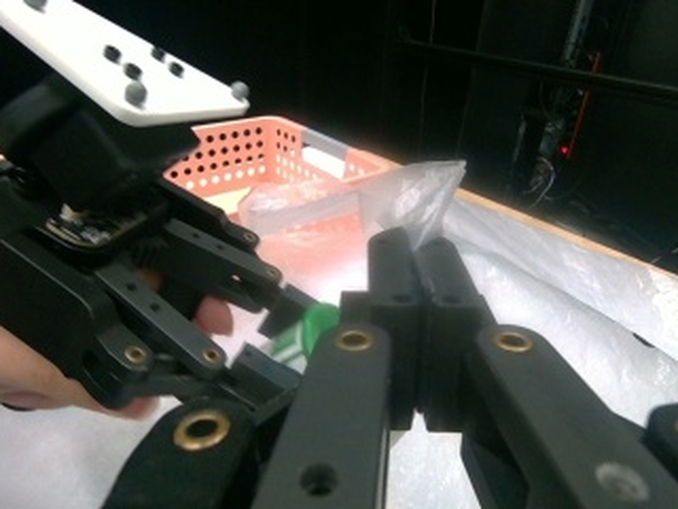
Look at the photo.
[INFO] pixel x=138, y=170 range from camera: 5.4 inches.
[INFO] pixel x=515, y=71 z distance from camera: 45.5 inches.
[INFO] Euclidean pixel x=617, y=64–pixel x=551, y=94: 11.1 inches.
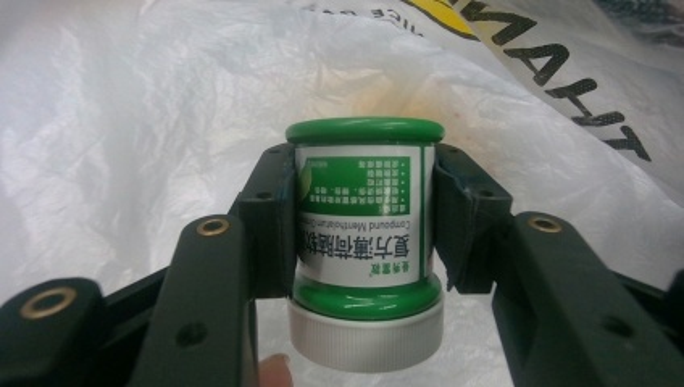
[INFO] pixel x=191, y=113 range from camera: 9.1 inches.
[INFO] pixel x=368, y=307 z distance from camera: 3.3 inches.
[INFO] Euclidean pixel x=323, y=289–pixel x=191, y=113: 7.4 inches.
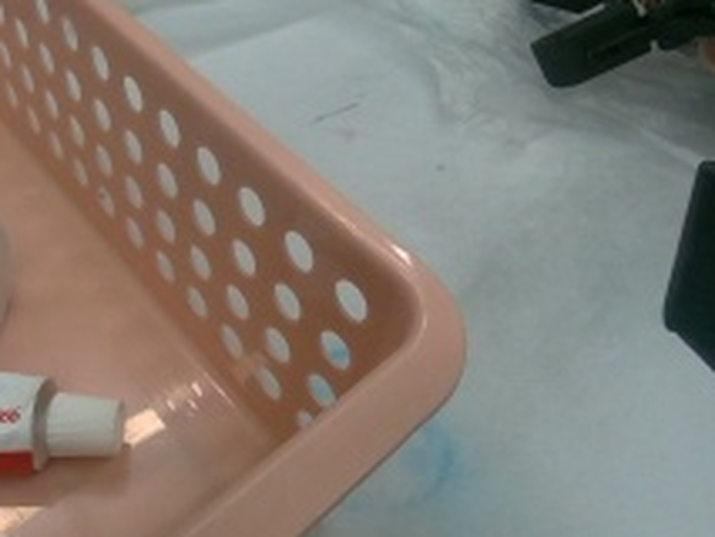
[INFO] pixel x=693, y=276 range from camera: 3.4 inches.
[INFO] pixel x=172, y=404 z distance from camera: 7.5 inches.
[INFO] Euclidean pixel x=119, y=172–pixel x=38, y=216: 2.0 inches.
